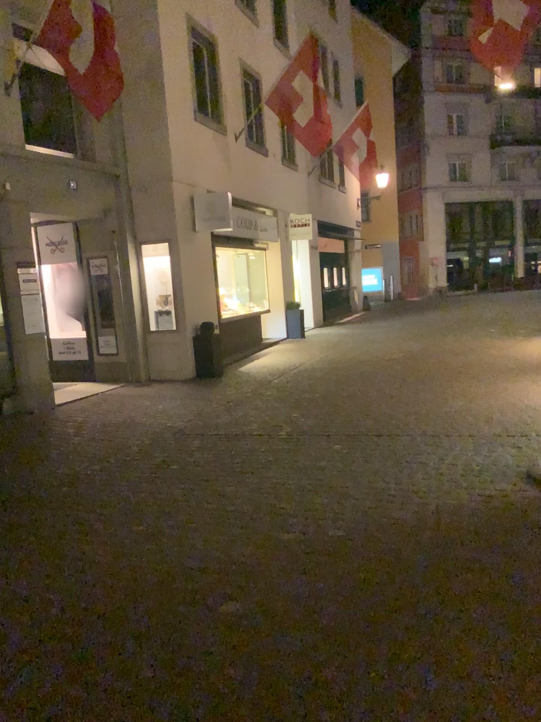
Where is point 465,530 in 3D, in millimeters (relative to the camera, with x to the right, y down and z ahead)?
(1068, 966, 3264)

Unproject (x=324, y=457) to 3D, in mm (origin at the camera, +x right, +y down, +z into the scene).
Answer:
(447, 848, 4887)

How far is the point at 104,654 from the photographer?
256 centimetres

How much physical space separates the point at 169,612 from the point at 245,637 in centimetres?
46

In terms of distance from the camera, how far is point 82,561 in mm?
3506

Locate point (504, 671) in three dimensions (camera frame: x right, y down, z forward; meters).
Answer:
(0.84, 1.13, 2.13)

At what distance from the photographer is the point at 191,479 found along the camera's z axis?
4762 millimetres

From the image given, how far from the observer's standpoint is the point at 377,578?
9.44 feet

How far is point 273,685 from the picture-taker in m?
2.22

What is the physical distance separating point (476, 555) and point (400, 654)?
0.87 m

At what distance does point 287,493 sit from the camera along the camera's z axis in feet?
13.8

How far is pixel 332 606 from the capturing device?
8.81 ft

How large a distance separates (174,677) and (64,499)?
2.60 meters

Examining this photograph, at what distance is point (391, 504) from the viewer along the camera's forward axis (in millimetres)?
3738

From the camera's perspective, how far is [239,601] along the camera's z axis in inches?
112
